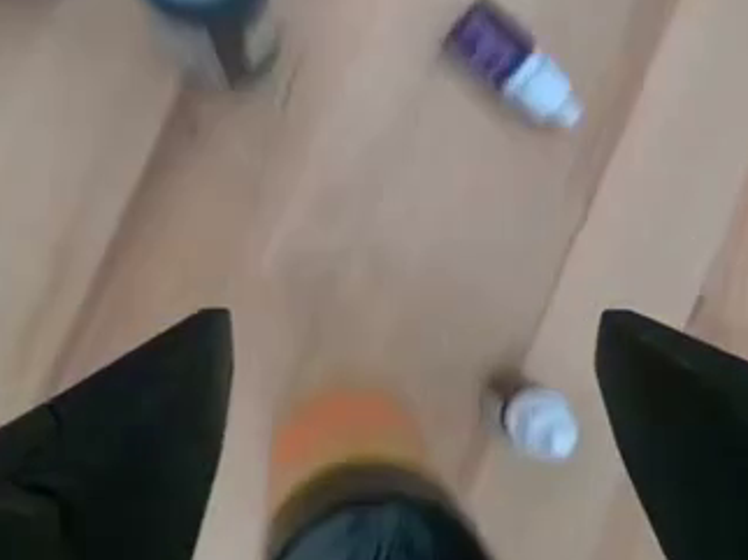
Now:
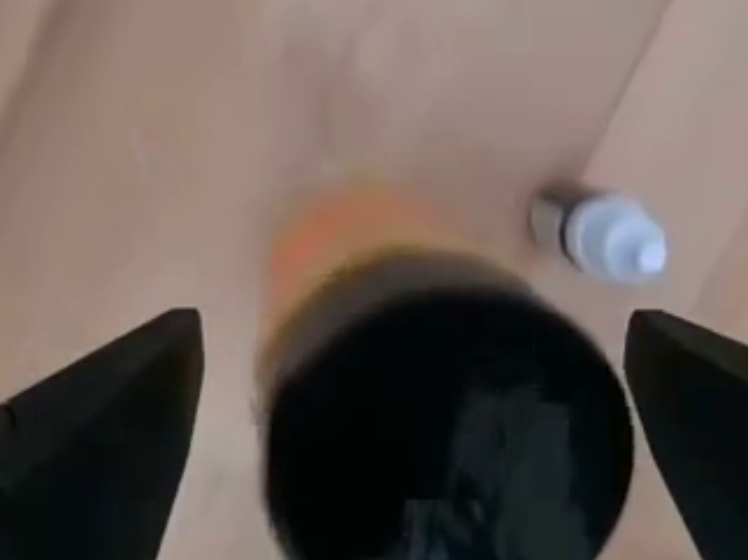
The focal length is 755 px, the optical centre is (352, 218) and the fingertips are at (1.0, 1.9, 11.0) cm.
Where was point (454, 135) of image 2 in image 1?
[418, 337]
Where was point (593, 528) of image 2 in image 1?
out of view
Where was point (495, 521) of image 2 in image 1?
out of view
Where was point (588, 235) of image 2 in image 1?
[519, 423]
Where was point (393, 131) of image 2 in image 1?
[371, 334]
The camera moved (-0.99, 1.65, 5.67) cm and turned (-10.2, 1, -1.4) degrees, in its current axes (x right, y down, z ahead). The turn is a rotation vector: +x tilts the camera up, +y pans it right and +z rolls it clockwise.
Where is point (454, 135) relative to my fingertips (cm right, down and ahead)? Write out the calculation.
Match in image 1: (418, 337)
Lens distortion: small
With the camera's turn undone = (418, 337) rotated by (10.2, -1, 1.4) degrees = (403, 203)
Parallax in y = 203 − 135 = 68 px
Pixels from centre = 203 − 218 = -15 px
Depth = (focal length × move down − pixels from centre × move ahead) ÷ parallax = (755 × 1.65 − (-15) × 5.67) ÷ 68 = (1245.75 − (-85.05)) ÷ 68 = 1330.8 ÷ 68 = 19.6 cm
Right of the camera = (x − centre x) × depth ÷ focal length = (454 − 352) × 19.6 ÷ 755 = 2.6 cm
Down from the camera = (y − centre y) × depth ÷ focal length = (135 − 218) × 19.6 ÷ 755 = -2.2 cm
Offset = (right, down, depth) − fingertips = (2.6, -2.2, 19.6) − (1.0, 1.9, 11.0) = (1.6, -4.1, 8.6) cm
Between the fingers? no
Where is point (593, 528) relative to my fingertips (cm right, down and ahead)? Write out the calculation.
Match in image 1: out of view, so can't triangulate
Depth ≈ 9.2 cm
Right of the camera = (x − centre x) × depth ÷ focal length = (593 − 352) × 9.2 ÷ 755 = 2.9 cm
Down from the camera = (y − centre y) × depth ÷ focal length = (528 − 218) × 9.2 ÷ 755 = 3.8 cm
Offset = (right, down, depth) − fingertips = (2.9, 3.8, 9.2) − (1.0, 1.9, 11.0) = (1.9, 1.9, -1.8) cm
Between the fingers? maybe
